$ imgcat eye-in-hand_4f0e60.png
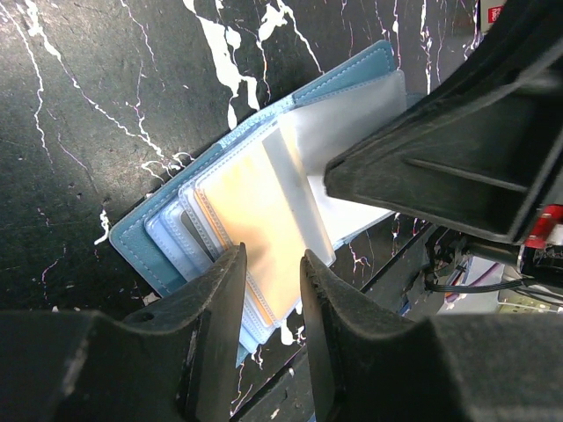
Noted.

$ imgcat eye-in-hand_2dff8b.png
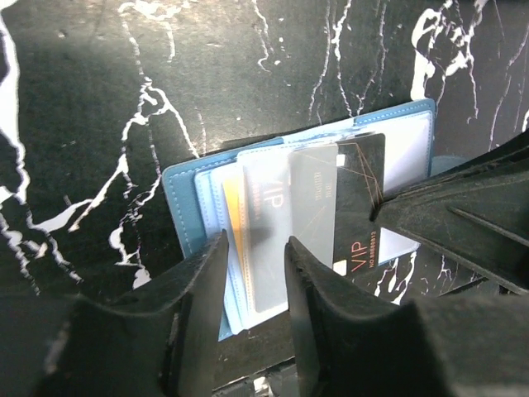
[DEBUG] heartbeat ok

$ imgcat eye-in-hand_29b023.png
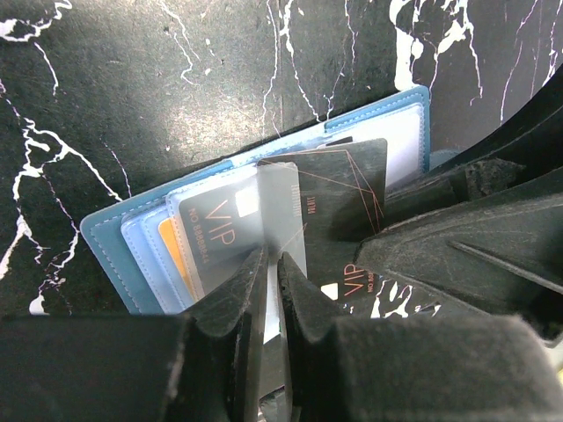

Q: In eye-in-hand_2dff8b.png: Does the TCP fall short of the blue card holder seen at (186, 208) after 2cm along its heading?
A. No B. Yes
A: A
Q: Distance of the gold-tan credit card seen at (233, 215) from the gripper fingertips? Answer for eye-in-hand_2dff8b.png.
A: 1.6cm
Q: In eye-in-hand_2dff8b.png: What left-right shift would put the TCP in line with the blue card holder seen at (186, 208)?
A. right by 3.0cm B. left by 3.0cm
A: B
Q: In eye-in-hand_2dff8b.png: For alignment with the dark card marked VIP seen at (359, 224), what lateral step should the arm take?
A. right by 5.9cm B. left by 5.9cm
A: A
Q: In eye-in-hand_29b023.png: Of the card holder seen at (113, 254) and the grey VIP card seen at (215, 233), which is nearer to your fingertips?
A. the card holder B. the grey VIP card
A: B
